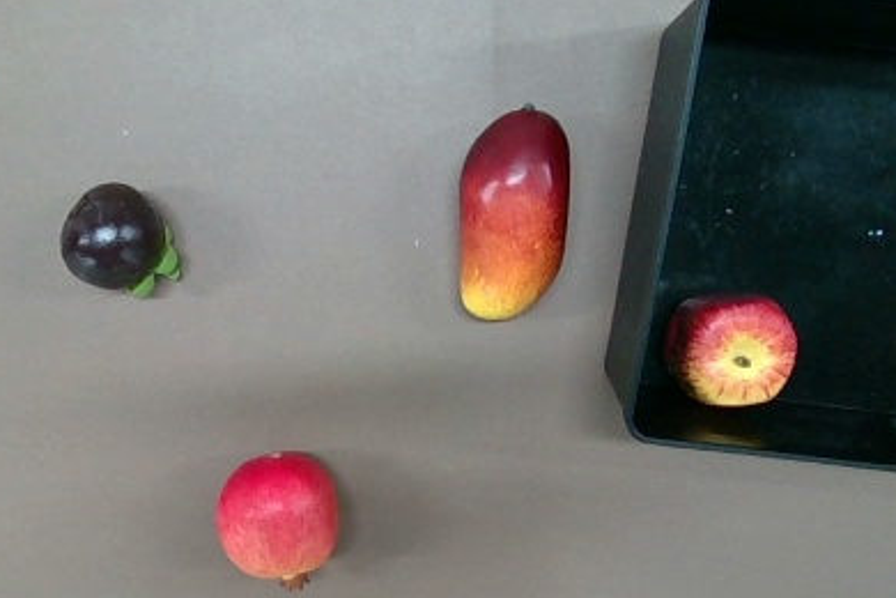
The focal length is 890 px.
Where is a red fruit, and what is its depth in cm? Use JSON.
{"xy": [279, 518], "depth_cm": 53.2}
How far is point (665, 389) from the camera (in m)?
0.57
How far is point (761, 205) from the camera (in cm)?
54.2
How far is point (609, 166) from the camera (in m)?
0.54
